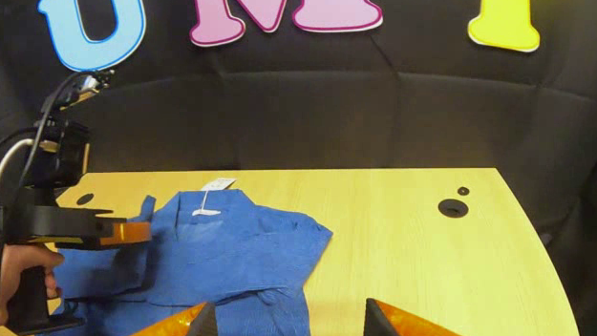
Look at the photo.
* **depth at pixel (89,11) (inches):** 20
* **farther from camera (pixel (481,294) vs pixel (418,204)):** pixel (418,204)
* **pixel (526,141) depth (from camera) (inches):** 21
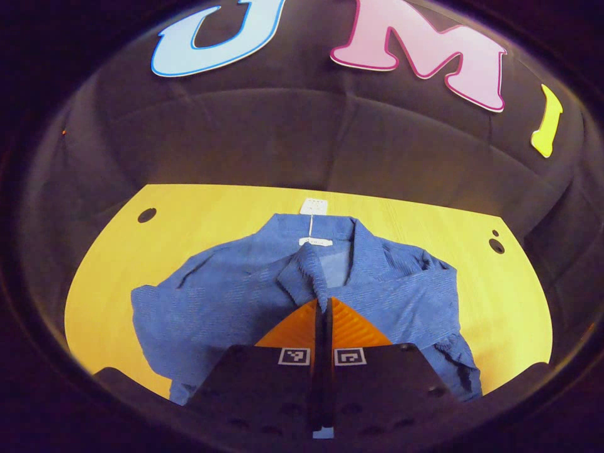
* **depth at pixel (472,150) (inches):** 11
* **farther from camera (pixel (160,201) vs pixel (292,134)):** pixel (160,201)
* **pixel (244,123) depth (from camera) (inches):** 12
